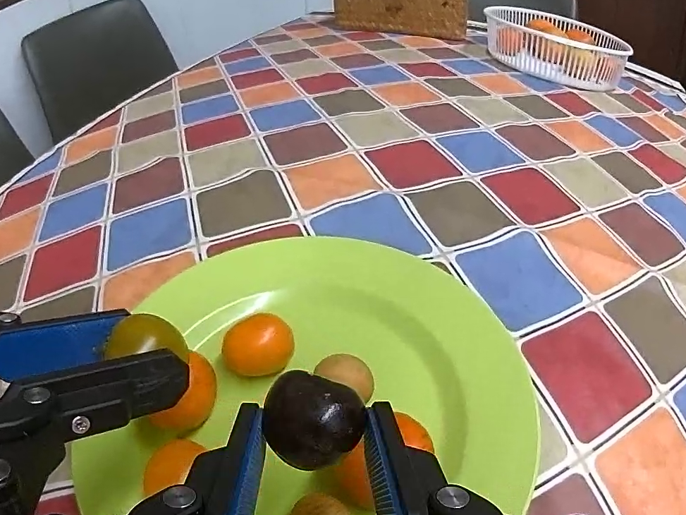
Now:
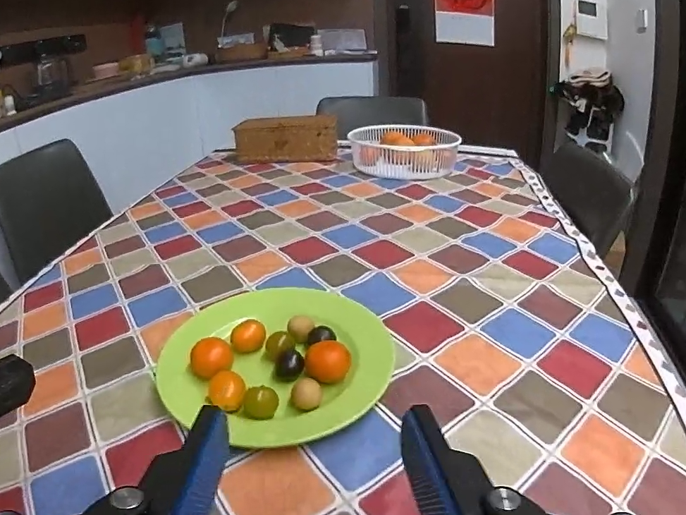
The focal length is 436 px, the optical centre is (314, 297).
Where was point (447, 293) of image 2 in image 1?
[627, 303]
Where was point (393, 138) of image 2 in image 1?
[542, 27]
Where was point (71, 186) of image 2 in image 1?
[132, 47]
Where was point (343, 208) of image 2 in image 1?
[471, 104]
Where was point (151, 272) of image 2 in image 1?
[165, 169]
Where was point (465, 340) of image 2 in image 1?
[650, 420]
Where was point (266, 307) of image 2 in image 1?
[314, 281]
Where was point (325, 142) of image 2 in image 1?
[452, 16]
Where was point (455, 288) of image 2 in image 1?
[640, 294]
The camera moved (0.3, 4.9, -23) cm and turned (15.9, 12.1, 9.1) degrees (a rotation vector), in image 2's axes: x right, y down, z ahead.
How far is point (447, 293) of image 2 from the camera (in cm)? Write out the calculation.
Same point in image 1: (627, 303)
Lens distortion: too large to triangulate
Depth by eye ≈ 49.8 cm
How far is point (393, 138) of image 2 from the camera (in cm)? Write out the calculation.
Same point in image 1: (542, 27)
Lens distortion: too large to triangulate
Depth by eye ≈ 96.7 cm
